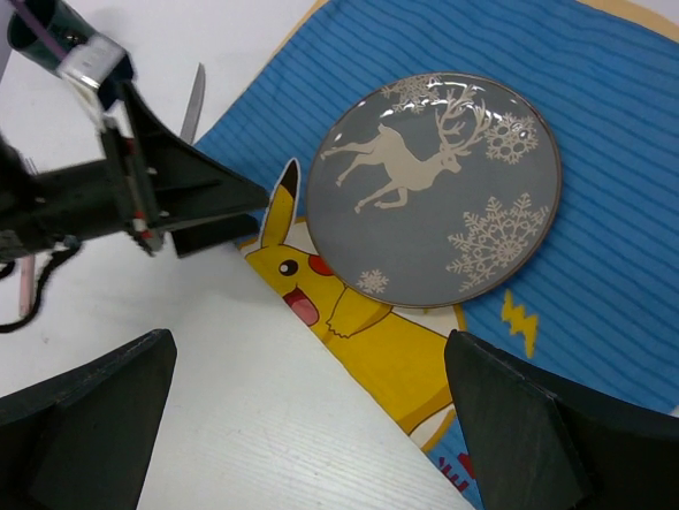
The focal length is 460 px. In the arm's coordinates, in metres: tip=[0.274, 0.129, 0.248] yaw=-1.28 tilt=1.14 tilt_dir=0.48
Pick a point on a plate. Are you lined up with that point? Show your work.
Plate: pixel (434, 179)
Where the gripper would land, going straight down: (424, 369)
Error right in the picture ≈ 0.020 m
Error up in the picture ≈ 0.162 m
Picture right, in the arm's axes = (cos(yaw), sin(yaw)) = (cos(-1.28), sin(-1.28)) = (0.287, -0.958)
Picture up, in the arm's axes = (-sin(yaw), cos(yaw)) = (0.958, 0.287)
Move = error right * picture right + error up * picture up = 0.020 * (0.287, -0.958) + 0.162 * (0.958, 0.287) = (0.161, 0.027) m
Target = tip + move = (0.274, 0.129) + (0.161, 0.027) = (0.435, 0.156) m
Distance to move = sqrt(0.161^2 + 0.027^2) = 0.163 m
Lined up (within 0.02 m)? 0.163 >= 0.02, so no
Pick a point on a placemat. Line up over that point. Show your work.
Placemat: pixel (588, 311)
Where the gripper would land, going straight down: (424, 369)
Error right in the picture ≈ 0.122 m
Error up in the picture ≈ 0.039 m
Picture right, in the arm's axes = (cos(yaw), sin(yaw)) = (cos(-1.28), sin(-1.28)) = (0.287, -0.958)
Picture up, in the arm's axes = (-sin(yaw), cos(yaw)) = (0.958, 0.287)
Move = error right * picture right + error up * picture up = 0.122 * (0.287, -0.958) + 0.039 * (0.958, 0.287) = (0.072, -0.106) m
Target = tip + move = (0.274, 0.129) + (0.072, -0.106) = (0.346, 0.023) m
Distance to move = sqrt(0.072^2 + (-0.106)^2) = 0.128 m
Already lined up (within 0.02 m)? 0.128 >= 0.02, so no
